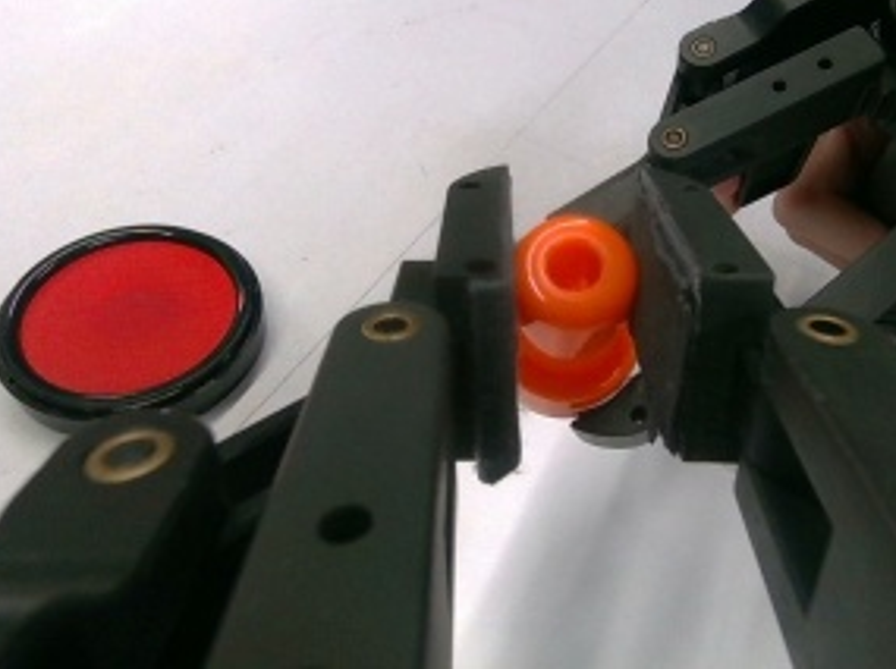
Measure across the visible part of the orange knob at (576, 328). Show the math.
Physical size ≈ 3.0 cm
Edge pixels: (576, 218), (576, 409)
Size in pixels = 409 − 218 = 191 px
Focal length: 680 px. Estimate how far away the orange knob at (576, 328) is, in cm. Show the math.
Depth = focal length × physical size ÷ size in pixels = 680 × 3.0 ÷ 191 = 10.7 cm
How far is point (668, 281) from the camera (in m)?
0.09
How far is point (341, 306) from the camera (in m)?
0.22
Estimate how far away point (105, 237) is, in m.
0.20
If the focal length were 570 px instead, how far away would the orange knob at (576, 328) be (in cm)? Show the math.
Depth = focal length × physical size ÷ size in pixels = 570 × 3.0 ÷ 191 = 9.0 cm
